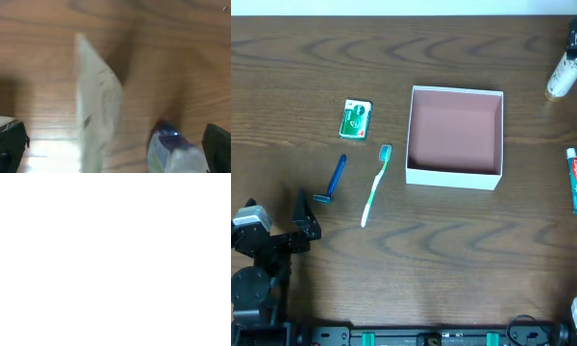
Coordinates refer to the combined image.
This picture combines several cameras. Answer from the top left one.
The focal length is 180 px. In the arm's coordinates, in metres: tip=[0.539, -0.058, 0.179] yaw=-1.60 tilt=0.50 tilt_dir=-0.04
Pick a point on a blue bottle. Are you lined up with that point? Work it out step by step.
Blue bottle: pixel (170, 147)
Spot straight below the gripper: (111, 101)
Gap right in the image ≈ 0.063 m
Gap up in the image ≈ -0.042 m
Image right, in the arm's axes = (cos(yaw), sin(yaw)) = (cos(-1.60), sin(-1.60)) = (-0.029, -1.000)
Image up, in the arm's axes = (-sin(yaw), cos(yaw)) = (1.000, -0.029)
Move = gap right × image right + gap up × image up = 0.063 × (-0.029, -1.000) + (-0.042) × (1.000, -0.029) = (-0.044, -0.062) m
Goal = tip + move = (0.539, -0.058) + (-0.044, -0.062) = (0.495, -0.120) m
Length of the move = √((-0.044)² + (-0.062)²) = 0.076 m
Lined up (within 0.02 m)? 0.076 ≥ 0.02, so no
